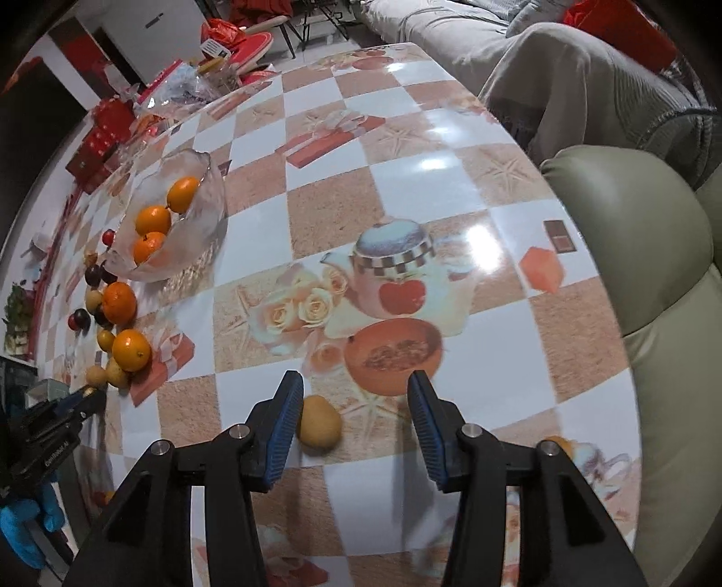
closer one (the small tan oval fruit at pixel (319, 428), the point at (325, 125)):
The small tan oval fruit at pixel (319, 428).
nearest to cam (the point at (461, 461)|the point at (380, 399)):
The point at (461, 461).
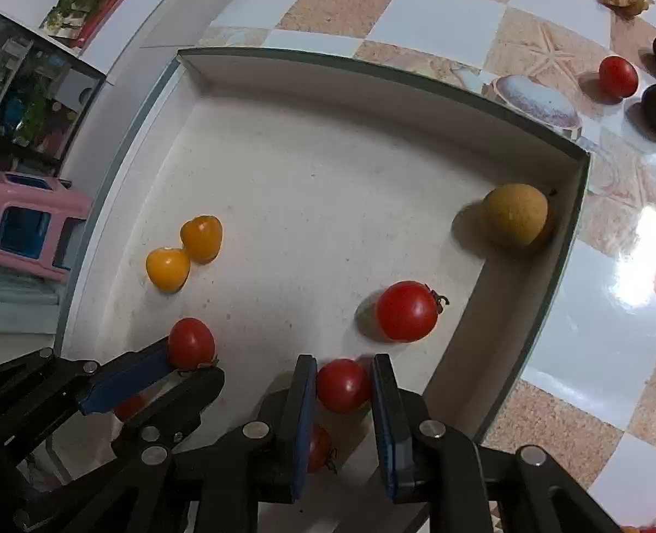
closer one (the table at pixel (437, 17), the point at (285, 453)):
The point at (285, 453).
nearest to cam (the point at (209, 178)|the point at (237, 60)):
The point at (237, 60).
